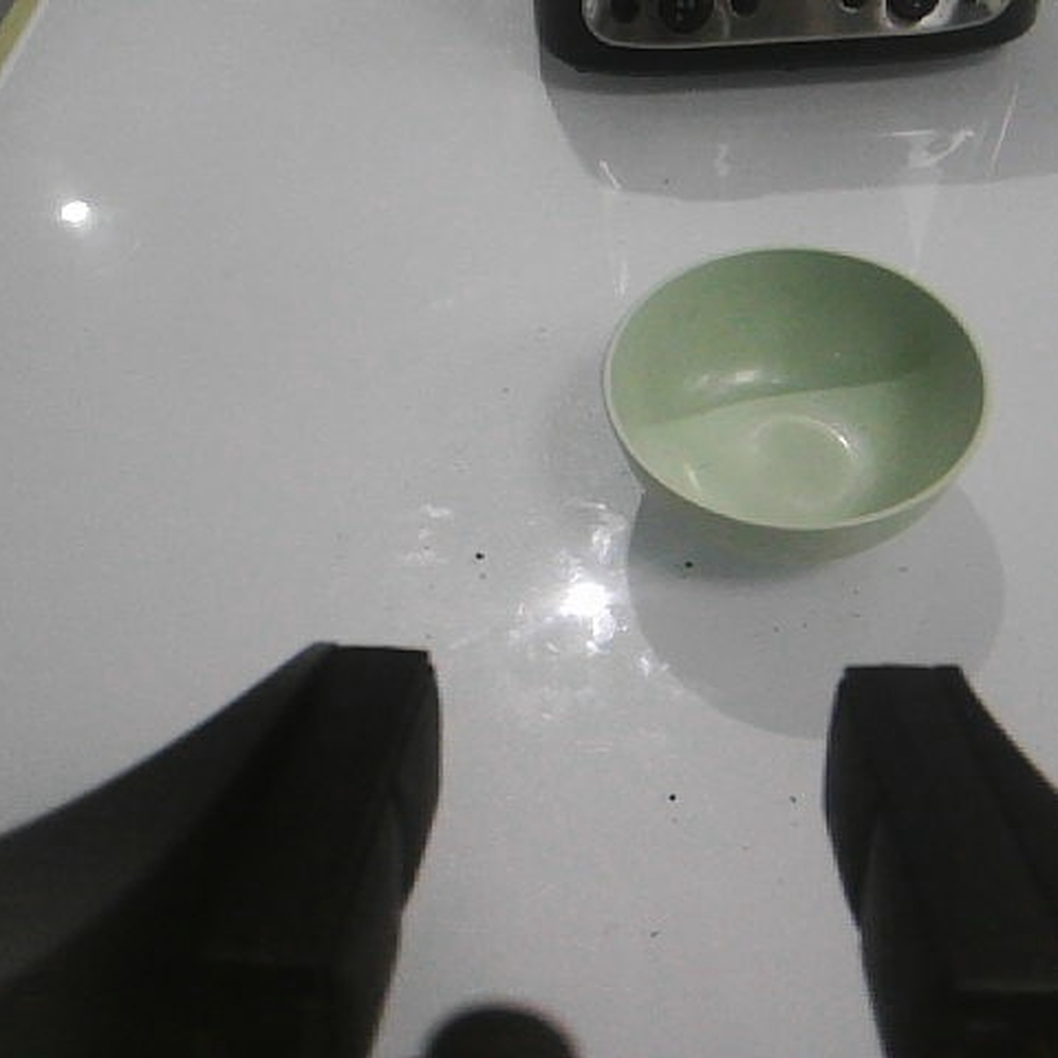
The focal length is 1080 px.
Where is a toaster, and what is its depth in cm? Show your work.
Location: (600, 42)
Opposite edges: (541, 36), (1015, 36)
Size in the image = 1015 − 541 = 474 px
True size ≈ 24.8 cm
Distance from the camera = focal length × true size / size in the image = 1080 × 24.8 / 474 = 56.5 cm
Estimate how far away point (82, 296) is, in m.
0.50
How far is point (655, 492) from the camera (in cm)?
36.3
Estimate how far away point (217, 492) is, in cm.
42.8
